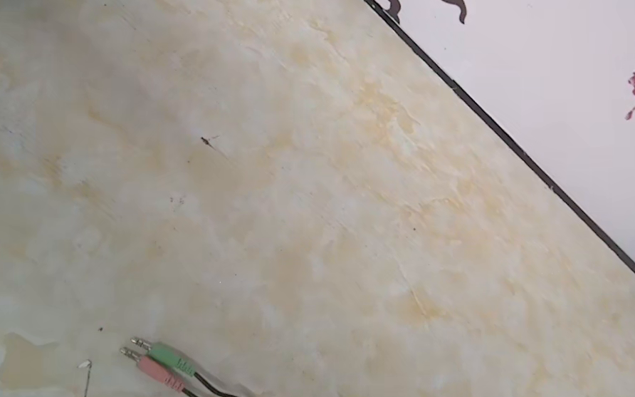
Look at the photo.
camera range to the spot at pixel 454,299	0.484 meters
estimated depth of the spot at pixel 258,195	0.421 meters
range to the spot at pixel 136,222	0.367 meters
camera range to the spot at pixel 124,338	0.340 meters
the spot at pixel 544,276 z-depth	0.558 meters
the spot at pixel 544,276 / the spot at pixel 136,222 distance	0.450 meters
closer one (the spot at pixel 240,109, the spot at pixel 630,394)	The spot at pixel 240,109
